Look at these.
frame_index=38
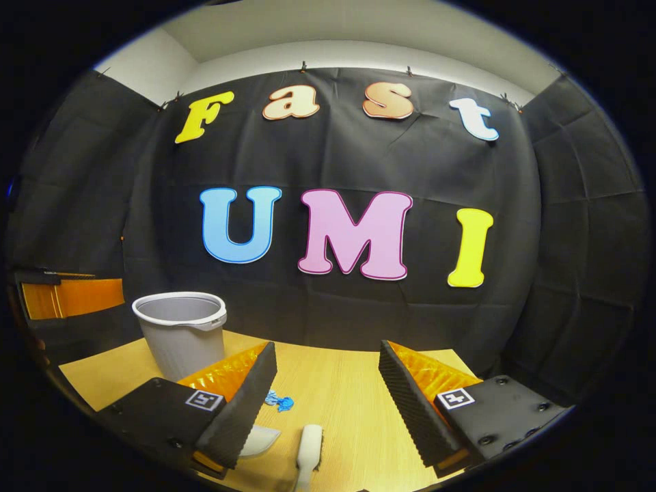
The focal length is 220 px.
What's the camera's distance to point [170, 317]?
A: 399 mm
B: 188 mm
A: 399 mm
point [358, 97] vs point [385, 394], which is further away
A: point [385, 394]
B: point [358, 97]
B: point [358, 97]
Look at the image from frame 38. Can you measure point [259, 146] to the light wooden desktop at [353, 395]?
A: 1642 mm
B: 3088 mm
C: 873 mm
C: 873 mm
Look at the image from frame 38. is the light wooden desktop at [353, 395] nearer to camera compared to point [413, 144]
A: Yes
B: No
A: Yes
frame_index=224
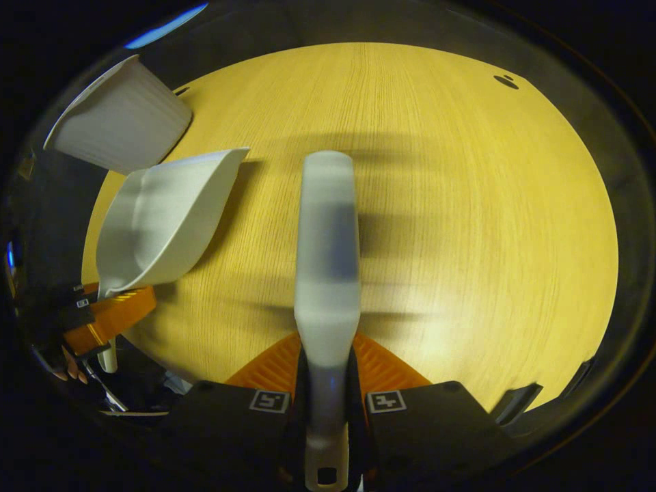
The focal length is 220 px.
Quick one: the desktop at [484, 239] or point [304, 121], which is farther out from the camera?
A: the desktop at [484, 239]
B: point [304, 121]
B: point [304, 121]
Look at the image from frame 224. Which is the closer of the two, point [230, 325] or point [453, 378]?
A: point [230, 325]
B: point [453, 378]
B: point [453, 378]
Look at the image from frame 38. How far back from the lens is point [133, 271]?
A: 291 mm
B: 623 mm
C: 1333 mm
B: 623 mm
